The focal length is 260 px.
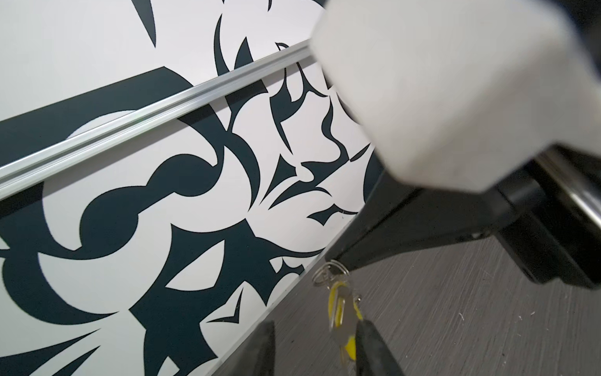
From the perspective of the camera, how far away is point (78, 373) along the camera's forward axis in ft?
1.303

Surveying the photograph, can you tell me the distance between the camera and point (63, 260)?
1.240 feet

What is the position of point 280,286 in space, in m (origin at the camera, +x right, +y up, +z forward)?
(-0.044, -0.210, 0.601)

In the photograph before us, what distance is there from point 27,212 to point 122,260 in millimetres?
125

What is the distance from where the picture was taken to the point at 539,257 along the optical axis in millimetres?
104

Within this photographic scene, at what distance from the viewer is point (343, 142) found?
0.704 metres

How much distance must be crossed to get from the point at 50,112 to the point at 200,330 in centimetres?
39.7

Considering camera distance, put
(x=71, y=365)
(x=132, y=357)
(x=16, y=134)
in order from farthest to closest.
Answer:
(x=132, y=357) > (x=71, y=365) > (x=16, y=134)

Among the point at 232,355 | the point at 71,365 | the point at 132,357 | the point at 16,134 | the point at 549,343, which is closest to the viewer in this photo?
the point at 549,343

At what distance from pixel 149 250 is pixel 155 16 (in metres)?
0.345

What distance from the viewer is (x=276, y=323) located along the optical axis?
51.5cm

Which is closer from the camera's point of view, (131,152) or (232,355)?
(131,152)

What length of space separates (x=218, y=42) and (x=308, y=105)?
0.755 feet

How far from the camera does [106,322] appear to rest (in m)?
0.414

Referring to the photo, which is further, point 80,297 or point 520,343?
point 80,297

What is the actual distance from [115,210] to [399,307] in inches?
18.78

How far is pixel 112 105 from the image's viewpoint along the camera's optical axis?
392 mm

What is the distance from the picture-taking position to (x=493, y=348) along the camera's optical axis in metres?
0.336

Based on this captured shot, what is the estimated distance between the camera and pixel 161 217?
0.449 metres

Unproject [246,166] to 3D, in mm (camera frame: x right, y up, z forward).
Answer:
(-107, 42, 537)

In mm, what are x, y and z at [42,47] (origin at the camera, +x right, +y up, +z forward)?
(-324, 165, 343)

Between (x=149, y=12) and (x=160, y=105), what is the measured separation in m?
0.136

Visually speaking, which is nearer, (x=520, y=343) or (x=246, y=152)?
(x=520, y=343)
